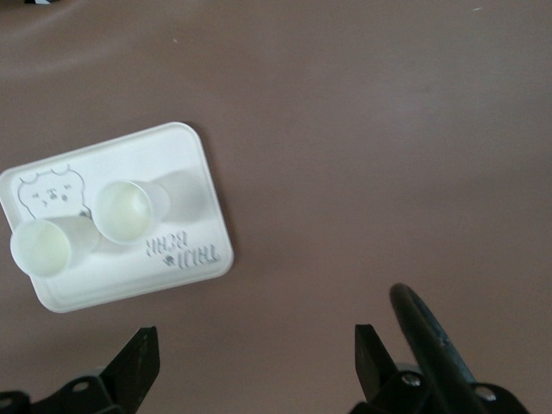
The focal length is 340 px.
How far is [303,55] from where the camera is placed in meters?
0.429

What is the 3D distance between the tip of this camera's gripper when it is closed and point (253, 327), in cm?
35.4

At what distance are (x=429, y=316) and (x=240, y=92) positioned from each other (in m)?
0.384

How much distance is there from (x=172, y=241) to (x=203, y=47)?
0.268 meters

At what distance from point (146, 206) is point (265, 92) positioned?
223 millimetres

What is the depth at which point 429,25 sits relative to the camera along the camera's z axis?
1.352ft

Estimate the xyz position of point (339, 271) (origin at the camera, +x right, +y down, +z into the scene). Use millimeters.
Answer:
(87, 89, 474)

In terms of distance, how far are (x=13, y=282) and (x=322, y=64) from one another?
562 millimetres

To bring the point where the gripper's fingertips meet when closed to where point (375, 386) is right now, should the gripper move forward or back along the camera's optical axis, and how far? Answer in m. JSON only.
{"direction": "back", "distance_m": 0.048}

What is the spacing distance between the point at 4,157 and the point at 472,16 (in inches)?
26.02

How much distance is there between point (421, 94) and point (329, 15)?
15.3 centimetres

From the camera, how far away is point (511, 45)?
409 millimetres

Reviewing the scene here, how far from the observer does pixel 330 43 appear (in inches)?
16.70

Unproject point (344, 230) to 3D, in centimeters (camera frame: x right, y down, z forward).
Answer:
(9.2, 3.1, 46.4)

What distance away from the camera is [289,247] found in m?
0.473

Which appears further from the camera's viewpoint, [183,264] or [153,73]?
[183,264]

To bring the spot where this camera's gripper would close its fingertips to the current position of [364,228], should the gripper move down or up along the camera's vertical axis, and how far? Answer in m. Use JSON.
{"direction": "up", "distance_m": 0.032}

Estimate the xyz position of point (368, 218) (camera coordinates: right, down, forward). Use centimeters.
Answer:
(12.4, 1.4, 45.9)

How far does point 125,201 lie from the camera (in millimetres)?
439

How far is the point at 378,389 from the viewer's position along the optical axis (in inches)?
4.45

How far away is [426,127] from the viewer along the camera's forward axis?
1.421 ft

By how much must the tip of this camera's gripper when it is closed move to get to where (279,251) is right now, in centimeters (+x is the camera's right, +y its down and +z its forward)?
(1.3, 0.1, 31.1)

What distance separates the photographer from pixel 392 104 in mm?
431

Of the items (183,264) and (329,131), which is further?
(183,264)
